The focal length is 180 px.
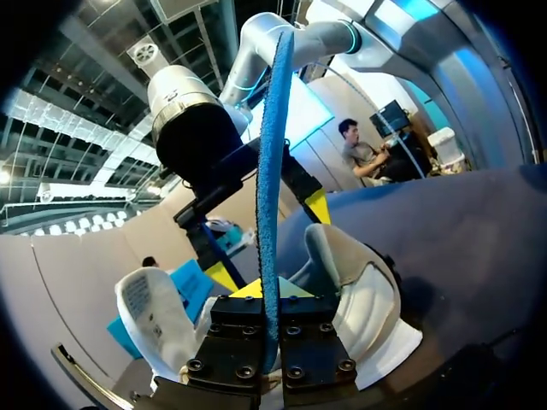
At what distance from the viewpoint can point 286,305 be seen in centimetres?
7.6

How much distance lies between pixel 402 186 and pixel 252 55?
489mm

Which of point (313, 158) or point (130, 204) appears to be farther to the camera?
point (130, 204)

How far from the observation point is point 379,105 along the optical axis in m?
2.196

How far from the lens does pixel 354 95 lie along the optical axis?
2.125 m

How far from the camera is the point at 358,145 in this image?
177.7cm

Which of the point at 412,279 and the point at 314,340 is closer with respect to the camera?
the point at 314,340

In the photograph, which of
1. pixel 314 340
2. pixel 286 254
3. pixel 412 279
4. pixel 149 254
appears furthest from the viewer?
pixel 149 254

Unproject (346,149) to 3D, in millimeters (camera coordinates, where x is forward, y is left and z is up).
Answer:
(1792, -816, 660)

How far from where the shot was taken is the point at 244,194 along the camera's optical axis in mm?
2417

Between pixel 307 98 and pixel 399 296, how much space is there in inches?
73.67

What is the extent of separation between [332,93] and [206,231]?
2.668m

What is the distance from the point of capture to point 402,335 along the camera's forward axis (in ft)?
0.259

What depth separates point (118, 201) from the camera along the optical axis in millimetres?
4894

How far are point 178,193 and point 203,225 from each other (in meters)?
2.728

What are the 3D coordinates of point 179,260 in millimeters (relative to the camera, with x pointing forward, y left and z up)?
(2338, 1356, -761)

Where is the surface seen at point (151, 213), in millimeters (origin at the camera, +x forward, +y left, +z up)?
(2345, 1857, -74)

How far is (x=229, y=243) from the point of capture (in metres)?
1.929

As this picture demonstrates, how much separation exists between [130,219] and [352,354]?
2.919 m

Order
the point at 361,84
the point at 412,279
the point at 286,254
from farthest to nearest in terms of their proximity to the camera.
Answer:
the point at 361,84 > the point at 286,254 > the point at 412,279

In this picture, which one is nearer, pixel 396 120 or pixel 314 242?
pixel 314 242

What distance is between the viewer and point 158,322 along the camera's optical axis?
98 mm

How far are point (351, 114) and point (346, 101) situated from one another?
0.237 meters
